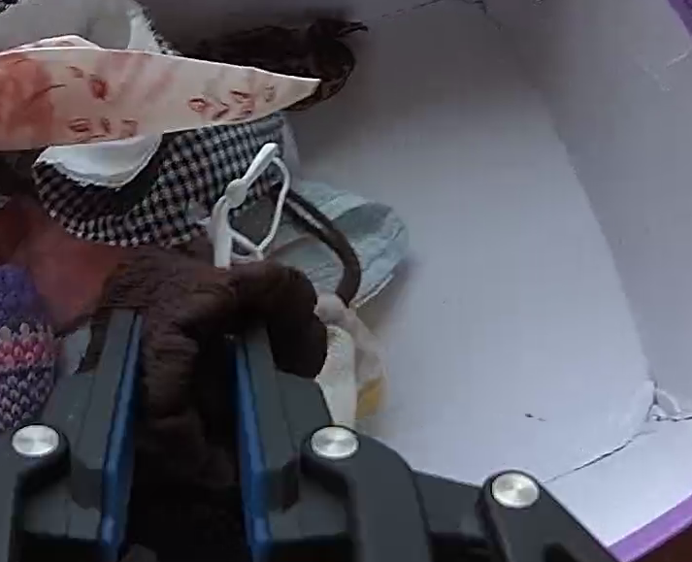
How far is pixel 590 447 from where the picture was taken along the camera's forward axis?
0.767 feet

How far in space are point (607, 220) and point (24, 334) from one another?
240 millimetres

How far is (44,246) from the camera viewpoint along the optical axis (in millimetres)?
194

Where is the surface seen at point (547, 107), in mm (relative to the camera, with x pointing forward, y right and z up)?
(274, 102, 79)

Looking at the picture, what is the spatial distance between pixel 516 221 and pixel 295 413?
191 mm

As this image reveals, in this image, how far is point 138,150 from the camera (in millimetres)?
167

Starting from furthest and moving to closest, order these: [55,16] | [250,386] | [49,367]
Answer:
1. [49,367]
2. [55,16]
3. [250,386]

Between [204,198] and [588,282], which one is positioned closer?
[204,198]

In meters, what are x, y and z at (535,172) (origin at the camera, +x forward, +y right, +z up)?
(0.267, 0.090, 0.046)

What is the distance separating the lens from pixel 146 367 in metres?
0.107

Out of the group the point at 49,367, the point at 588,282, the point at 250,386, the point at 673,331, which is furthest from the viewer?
the point at 588,282

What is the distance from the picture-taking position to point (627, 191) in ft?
0.768

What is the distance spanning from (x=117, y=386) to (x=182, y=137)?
0.097 metres

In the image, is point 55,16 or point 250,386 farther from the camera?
point 55,16

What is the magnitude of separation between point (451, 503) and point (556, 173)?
21.7 cm

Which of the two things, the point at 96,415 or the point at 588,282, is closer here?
the point at 96,415

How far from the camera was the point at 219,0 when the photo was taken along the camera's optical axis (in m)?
0.240

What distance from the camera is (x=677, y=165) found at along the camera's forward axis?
197 millimetres

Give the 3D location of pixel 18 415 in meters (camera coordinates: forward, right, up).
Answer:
(0.167, -0.100, -0.047)

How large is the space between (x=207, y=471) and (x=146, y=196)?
92mm

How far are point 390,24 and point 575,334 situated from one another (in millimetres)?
175

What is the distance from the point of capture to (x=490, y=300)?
0.823 feet

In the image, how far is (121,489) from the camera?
0.082 meters
